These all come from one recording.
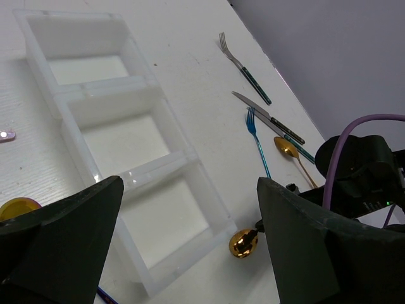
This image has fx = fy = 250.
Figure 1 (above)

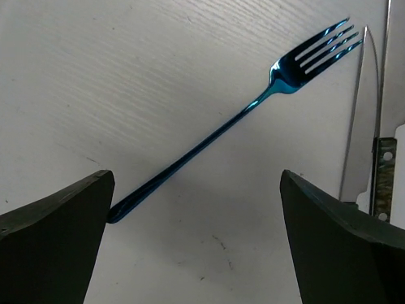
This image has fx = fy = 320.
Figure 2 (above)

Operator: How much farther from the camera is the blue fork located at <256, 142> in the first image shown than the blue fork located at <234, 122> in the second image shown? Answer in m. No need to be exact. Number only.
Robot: 0.33
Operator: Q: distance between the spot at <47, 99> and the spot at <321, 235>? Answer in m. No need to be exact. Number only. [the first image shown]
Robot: 0.36
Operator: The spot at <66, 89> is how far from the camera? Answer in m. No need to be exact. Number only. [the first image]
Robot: 0.28
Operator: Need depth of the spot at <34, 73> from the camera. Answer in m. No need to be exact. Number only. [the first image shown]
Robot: 0.34
